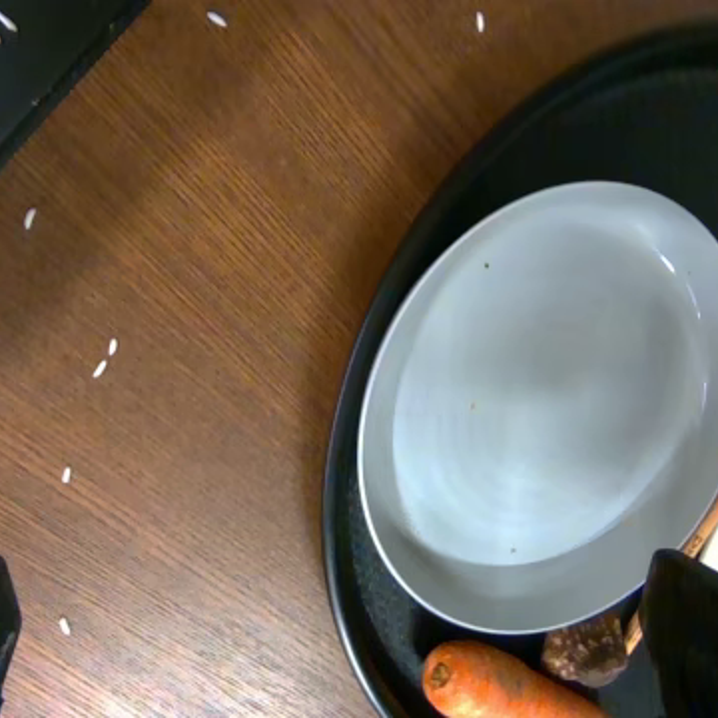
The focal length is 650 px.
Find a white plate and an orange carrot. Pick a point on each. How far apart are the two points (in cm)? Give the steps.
White plate: pixel (557, 399), depth: about 27.7 cm
Orange carrot: pixel (481, 685), depth: about 26.5 cm
Gap in the image plane: about 12.2 cm
Depth gap = 27.7 - 26.5 = 1.2 cm
Total distance = sqrt(gap in the image plane^2 + depth gap^2) = sqrt(12.2^2 + 1.2^2) = 12.3 cm
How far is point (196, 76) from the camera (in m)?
0.21
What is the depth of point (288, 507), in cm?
25.2
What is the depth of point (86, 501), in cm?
22.6
